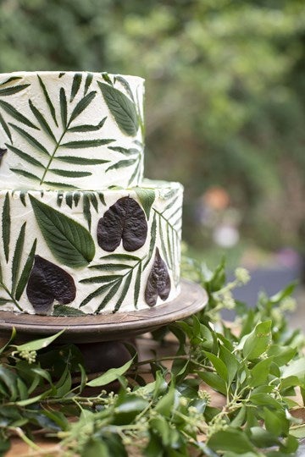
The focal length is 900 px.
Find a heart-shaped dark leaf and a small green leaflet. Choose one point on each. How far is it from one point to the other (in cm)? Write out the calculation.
Heart-shaped dark leaf: pixel (49, 286), depth ≈ 71.8 cm
Small green leaflet: pixel (63, 235), depth ≈ 71.1 cm
Gap across the image ≈ 4.3 cm
Depth gap = 71.8 - 71.1 = 0.7 cm
Distance = √(gap across the image² + depth gap²) = √(4.3² + 0.7²) = 4.4 cm
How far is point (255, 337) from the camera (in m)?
0.710
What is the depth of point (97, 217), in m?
0.717
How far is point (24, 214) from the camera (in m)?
0.716
